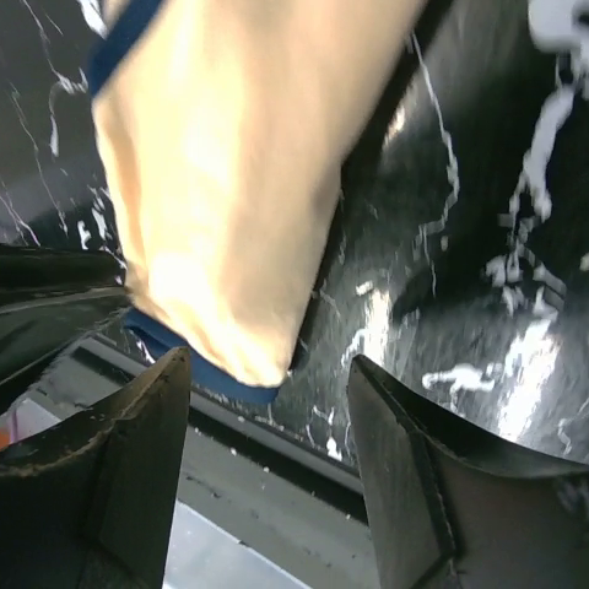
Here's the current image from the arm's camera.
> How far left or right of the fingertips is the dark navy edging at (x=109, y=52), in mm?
40 millimeters to the left.
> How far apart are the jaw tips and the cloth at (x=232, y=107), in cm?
7.5 centimeters.
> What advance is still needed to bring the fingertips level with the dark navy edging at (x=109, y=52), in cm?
4.7 centimeters.
